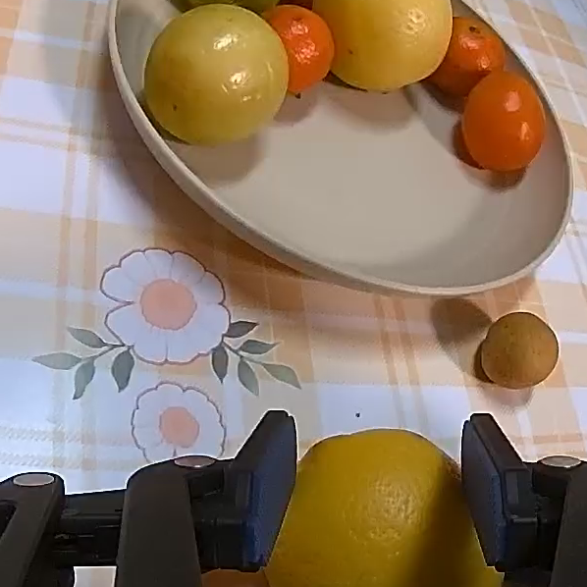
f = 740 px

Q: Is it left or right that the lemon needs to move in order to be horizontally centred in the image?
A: left
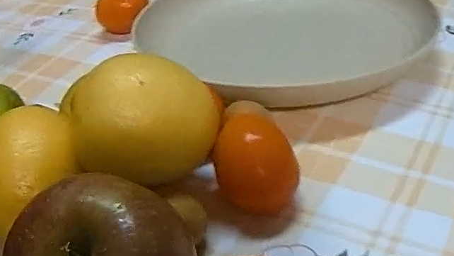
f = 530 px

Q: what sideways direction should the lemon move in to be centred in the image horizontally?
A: right
